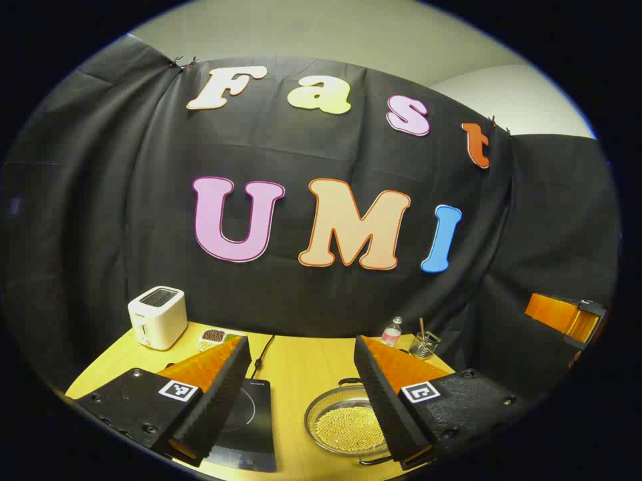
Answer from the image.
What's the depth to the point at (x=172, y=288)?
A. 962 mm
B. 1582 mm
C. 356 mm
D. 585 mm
D

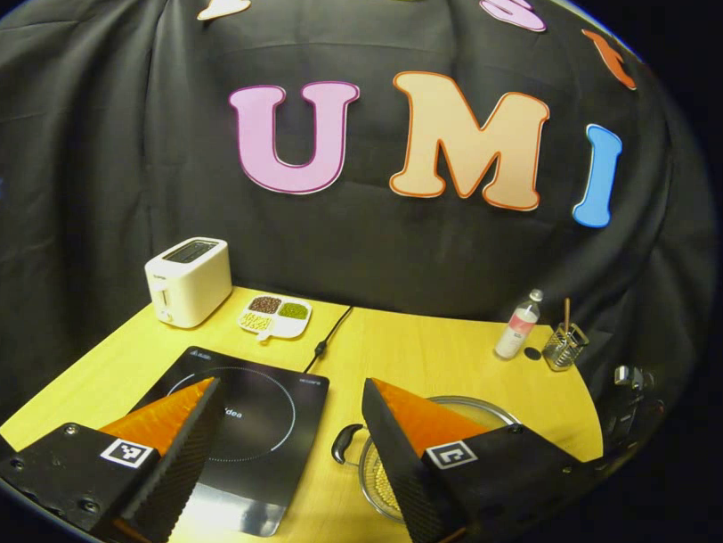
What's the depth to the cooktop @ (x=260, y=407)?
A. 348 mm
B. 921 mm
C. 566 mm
A

